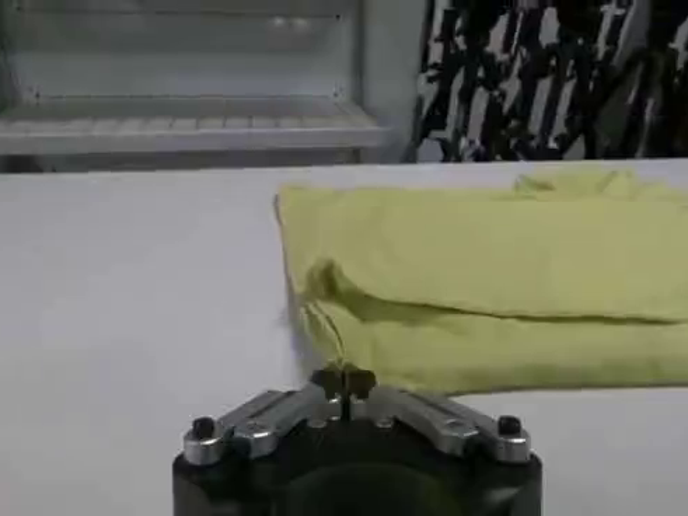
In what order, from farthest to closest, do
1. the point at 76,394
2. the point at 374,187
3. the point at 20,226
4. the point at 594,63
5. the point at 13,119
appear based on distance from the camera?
the point at 594,63, the point at 13,119, the point at 374,187, the point at 20,226, the point at 76,394

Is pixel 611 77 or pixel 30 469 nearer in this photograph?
pixel 30 469

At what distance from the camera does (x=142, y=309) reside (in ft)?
0.954

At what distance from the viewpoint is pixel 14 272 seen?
1.050 ft

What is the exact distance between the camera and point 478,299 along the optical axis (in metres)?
0.308

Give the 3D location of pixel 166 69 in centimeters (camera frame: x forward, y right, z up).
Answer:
(119.3, -47.1, 49.7)

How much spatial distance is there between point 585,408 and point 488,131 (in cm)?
96.3

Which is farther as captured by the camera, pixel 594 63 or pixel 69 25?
pixel 594 63

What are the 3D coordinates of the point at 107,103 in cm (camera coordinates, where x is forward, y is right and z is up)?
(112.9, -59.8, 39.1)

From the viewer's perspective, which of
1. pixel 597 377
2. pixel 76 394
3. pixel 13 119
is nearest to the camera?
pixel 76 394

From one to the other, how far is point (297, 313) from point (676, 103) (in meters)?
1.454

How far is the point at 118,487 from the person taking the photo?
0.182 meters

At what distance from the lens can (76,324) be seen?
273 millimetres

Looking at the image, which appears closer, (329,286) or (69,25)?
(329,286)

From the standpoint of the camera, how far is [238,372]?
246 millimetres

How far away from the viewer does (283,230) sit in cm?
39.4

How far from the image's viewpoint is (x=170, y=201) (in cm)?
45.3

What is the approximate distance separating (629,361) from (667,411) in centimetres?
3.2

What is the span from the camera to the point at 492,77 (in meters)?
1.079

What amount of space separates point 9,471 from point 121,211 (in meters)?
0.286

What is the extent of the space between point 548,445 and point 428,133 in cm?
118.3

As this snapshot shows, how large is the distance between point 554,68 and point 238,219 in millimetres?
1104

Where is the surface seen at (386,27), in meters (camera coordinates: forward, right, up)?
(1.043, 0.092, 0.515)
